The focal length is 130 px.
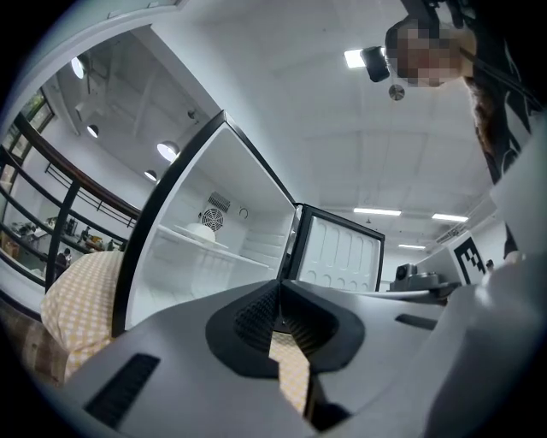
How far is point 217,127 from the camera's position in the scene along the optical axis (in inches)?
8.43

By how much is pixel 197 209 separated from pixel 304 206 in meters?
0.38

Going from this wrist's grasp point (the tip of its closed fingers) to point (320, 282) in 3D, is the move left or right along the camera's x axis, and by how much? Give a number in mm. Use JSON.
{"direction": "right", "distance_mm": 151}

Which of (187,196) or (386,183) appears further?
(386,183)

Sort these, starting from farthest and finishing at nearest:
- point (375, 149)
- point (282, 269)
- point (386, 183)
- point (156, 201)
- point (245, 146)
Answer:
point (386, 183)
point (375, 149)
point (282, 269)
point (245, 146)
point (156, 201)

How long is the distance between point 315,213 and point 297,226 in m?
0.09

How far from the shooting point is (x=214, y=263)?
447mm

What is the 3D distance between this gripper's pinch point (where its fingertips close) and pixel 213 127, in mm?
280

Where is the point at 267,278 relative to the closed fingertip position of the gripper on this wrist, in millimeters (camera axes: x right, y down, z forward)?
(-34, 153, 311)

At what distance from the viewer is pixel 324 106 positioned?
1.62 m

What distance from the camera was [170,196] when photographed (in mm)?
165

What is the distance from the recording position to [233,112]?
1194 mm

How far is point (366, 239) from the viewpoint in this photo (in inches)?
18.77

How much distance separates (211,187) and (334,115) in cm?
238.5

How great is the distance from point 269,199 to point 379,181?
10.934ft

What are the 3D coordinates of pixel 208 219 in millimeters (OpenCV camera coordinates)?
(-229, 2, 417)

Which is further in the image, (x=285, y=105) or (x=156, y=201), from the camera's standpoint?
(x=285, y=105)

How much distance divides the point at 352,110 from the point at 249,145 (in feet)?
7.79

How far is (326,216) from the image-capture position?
475 mm

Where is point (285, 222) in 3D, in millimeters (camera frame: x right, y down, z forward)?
(43, 16, 486)

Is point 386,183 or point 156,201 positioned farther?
point 386,183

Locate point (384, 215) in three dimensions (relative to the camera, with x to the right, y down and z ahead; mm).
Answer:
(3368, -110, 3281)

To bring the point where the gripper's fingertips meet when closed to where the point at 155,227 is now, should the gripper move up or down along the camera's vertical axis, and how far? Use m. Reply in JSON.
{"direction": "up", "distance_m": 0.041}

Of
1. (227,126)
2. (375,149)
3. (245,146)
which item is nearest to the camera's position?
(227,126)

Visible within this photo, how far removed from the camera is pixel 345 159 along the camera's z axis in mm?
2403

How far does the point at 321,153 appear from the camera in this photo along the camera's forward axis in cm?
246.1

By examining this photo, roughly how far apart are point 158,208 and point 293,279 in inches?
15.47
